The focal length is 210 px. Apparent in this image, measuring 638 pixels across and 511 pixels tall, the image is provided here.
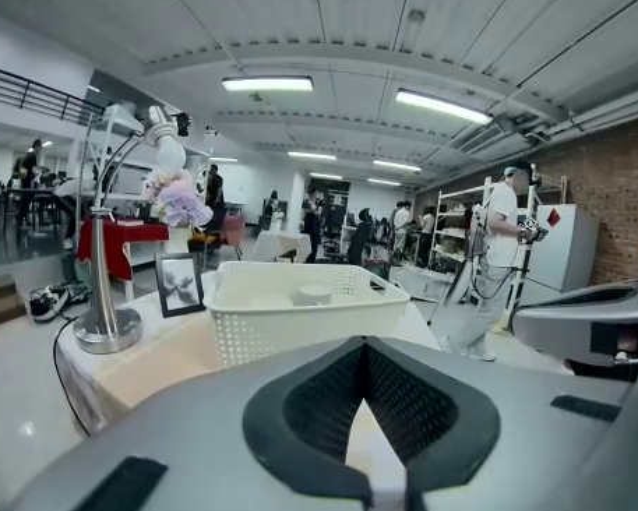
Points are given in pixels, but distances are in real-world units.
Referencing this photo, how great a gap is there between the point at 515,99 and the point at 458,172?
2.793m

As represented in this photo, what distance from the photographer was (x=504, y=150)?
234.2 centimetres

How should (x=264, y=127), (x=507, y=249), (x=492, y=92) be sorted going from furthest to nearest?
(x=264, y=127)
(x=492, y=92)
(x=507, y=249)

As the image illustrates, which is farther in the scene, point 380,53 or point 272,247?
point 272,247

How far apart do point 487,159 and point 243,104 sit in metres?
4.720

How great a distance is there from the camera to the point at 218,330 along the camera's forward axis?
0.281 meters

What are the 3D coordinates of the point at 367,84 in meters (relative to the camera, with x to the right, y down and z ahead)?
(0.567, -2.275, 2.234)

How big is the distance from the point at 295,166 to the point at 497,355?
16.556 feet

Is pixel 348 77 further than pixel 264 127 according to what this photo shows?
No

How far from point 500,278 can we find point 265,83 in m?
3.093

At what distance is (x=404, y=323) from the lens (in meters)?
0.562

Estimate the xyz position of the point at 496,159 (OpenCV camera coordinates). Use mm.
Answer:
(3181, -1729, 2764)

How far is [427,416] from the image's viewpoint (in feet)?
0.188

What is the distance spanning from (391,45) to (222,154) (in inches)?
188.64

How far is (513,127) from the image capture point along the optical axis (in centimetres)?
182.7

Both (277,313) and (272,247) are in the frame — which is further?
(272,247)

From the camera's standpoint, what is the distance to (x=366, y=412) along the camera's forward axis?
0.267m

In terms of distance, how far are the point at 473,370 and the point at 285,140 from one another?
5.503 m

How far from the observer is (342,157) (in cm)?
446.5

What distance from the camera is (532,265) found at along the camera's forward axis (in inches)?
62.52

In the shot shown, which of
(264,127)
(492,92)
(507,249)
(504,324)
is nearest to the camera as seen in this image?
(507,249)

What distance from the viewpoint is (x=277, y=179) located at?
4.919m

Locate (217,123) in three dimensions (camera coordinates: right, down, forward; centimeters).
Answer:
(-227.5, -272.6, 391.8)
